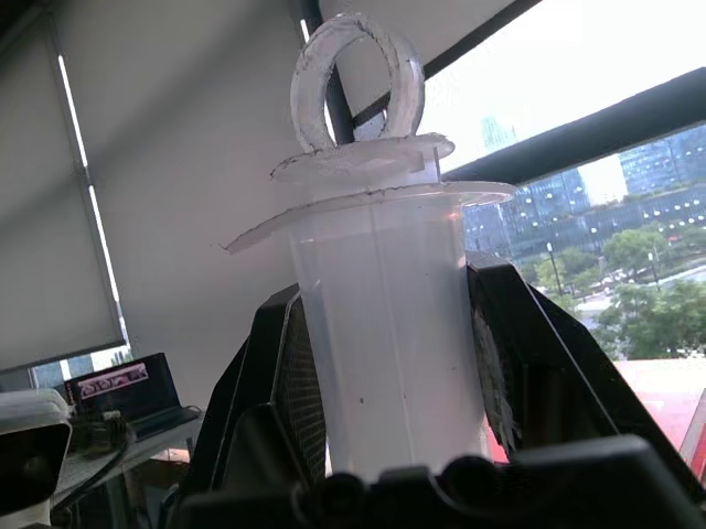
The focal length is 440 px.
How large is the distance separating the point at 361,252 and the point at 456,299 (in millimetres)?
21

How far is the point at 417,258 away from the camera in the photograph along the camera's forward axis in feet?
0.26

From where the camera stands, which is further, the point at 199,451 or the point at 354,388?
the point at 354,388

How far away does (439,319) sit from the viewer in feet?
0.27

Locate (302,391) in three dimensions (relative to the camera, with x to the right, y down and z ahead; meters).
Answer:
(-0.009, 0.025, 0.085)

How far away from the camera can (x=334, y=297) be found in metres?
0.08

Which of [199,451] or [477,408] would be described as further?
[477,408]

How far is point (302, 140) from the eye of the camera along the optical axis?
0.290 ft

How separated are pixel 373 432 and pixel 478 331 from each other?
29 mm

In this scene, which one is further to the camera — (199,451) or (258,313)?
(258,313)

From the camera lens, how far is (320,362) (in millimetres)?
88

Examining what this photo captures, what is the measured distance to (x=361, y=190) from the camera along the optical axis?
0.263ft

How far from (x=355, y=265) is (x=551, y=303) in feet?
0.11

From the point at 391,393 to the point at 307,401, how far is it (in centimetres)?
1.7

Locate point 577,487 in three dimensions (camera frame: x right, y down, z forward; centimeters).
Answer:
(2.8, 2.7, 5.2)

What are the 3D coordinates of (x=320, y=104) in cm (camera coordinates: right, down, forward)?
(-0.5, -3.1, 8.6)

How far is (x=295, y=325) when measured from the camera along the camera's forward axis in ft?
0.29

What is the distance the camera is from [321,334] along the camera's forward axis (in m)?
0.09

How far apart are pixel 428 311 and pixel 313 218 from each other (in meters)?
0.03

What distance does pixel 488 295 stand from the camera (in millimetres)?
78
